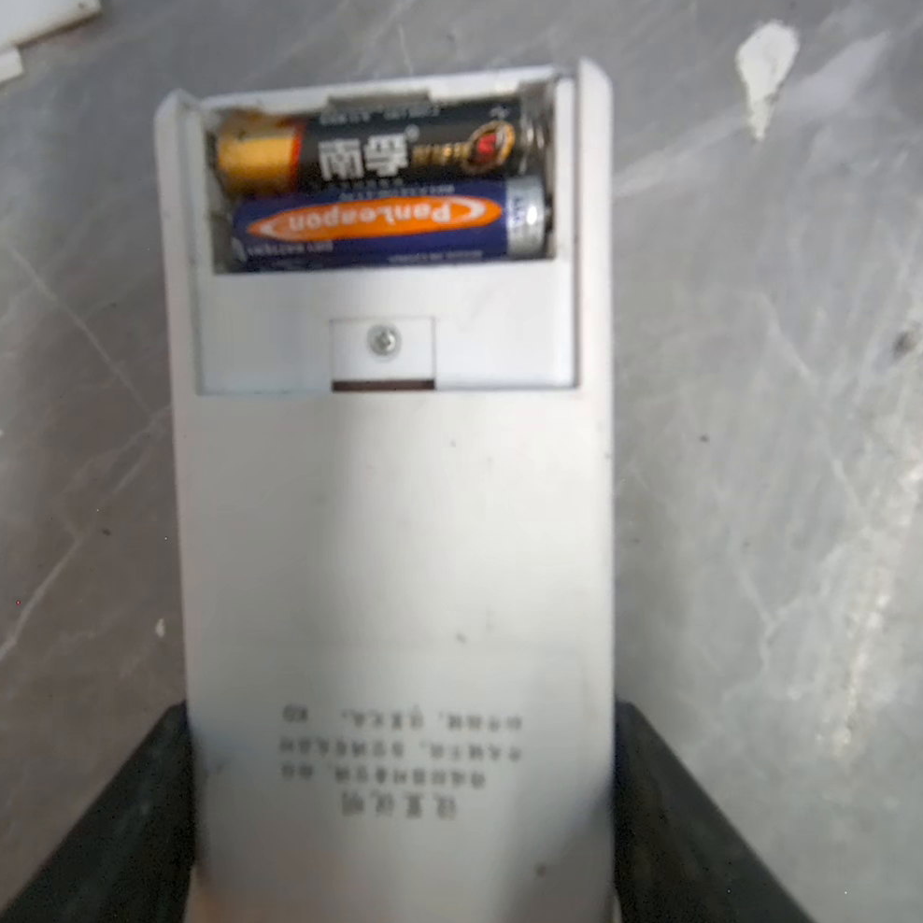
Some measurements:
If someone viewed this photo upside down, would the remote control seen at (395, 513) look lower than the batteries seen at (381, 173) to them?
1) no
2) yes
1) no
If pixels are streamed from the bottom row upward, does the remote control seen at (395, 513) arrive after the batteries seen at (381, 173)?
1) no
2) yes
1) no
